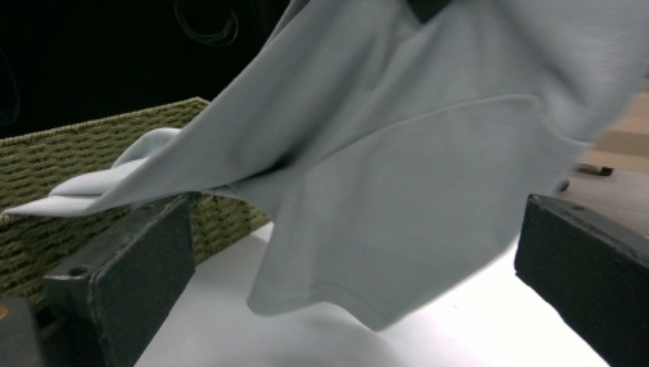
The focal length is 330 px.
What's the depth of the spot at (273, 257) in this frame?
A. 40 centimeters B. 14 centimeters C. 20 centimeters D. 29 centimeters
C

Work out whether the spot at (231, 225) or the spot at (394, 302) is the more distant one.
A. the spot at (231, 225) B. the spot at (394, 302)
A

Less than 55 centimeters from the camera: is that where the spot at (507, 347) is?
A. Yes B. No
A

Depth estimate for the spot at (161, 95), please.
A. 126 centimeters B. 59 centimeters
A

I need to know: is the spot at (218, 48) over 200 centimeters from the camera?
A. No B. Yes
A

